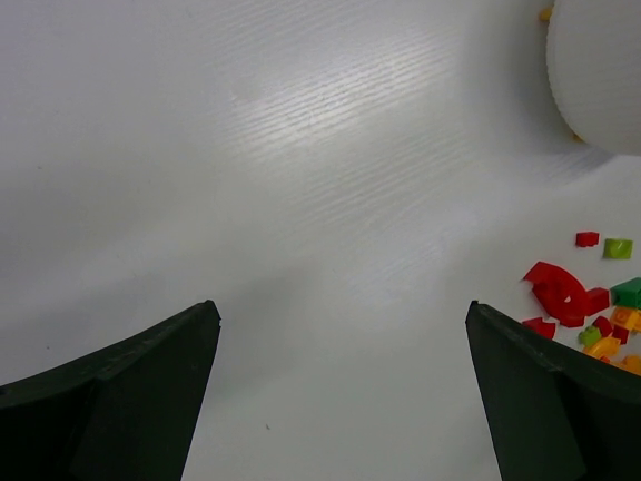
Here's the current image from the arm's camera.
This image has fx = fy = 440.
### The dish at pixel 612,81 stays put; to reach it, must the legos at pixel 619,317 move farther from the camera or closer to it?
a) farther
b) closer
b

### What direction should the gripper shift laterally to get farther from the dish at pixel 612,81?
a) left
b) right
a

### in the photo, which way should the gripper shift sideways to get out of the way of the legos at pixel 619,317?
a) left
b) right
a

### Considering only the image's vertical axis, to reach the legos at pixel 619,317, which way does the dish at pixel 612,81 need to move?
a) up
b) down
b

